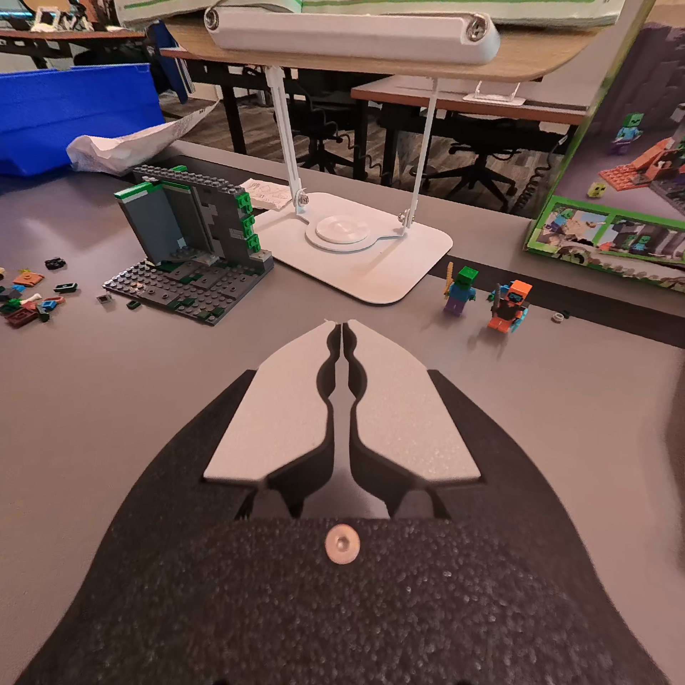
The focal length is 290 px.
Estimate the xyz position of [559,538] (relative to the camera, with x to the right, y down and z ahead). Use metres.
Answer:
(0.041, 0.037, 0.054)

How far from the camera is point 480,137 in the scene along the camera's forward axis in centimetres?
131.5

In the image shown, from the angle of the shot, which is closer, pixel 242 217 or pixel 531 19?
pixel 531 19

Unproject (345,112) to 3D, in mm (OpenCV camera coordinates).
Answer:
(20, -1364, 1705)

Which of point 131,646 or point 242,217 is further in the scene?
point 242,217

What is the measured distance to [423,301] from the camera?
0.268 meters

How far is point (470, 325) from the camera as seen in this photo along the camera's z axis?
0.812 feet

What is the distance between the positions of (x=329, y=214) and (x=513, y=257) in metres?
0.226

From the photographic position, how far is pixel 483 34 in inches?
6.78

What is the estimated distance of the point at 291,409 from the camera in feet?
0.266

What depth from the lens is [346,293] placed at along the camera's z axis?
274 millimetres

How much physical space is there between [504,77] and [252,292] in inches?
9.74

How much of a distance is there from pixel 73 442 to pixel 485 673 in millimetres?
228

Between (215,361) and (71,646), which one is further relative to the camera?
(215,361)

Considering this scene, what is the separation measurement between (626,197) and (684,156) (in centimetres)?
3.9

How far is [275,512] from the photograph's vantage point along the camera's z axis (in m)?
0.057

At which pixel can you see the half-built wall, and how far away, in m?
(192,240), 0.299 m

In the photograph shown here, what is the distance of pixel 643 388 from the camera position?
0.681 ft
